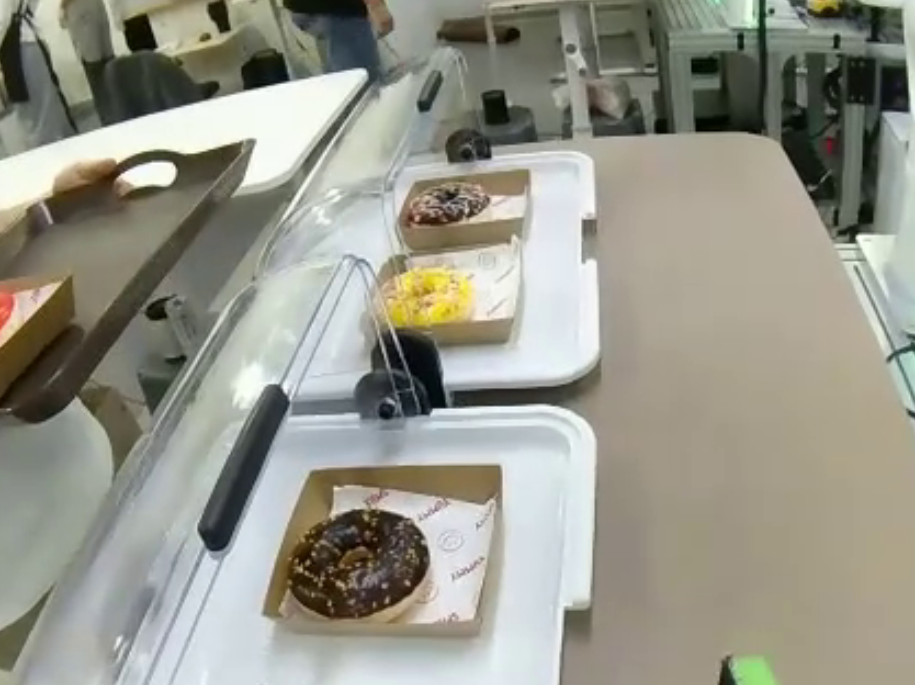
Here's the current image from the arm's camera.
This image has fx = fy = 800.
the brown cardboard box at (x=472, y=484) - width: 15 cm
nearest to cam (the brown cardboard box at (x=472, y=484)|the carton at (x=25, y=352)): The carton
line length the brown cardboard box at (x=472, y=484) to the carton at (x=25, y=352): 32 cm
